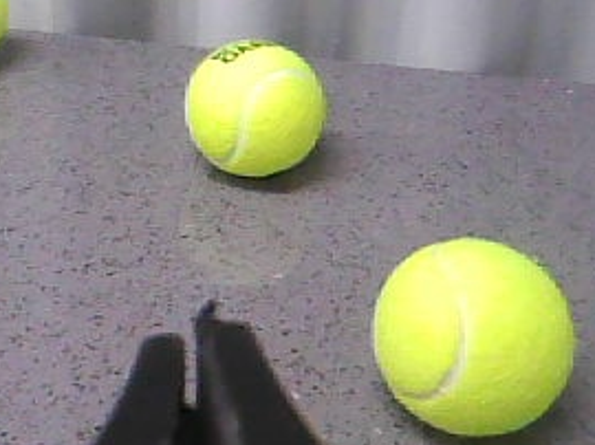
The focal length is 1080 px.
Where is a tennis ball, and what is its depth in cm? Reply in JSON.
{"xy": [472, 327], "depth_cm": 35.1}
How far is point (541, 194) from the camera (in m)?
0.531
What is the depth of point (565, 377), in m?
0.365
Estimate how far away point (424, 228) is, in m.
0.500
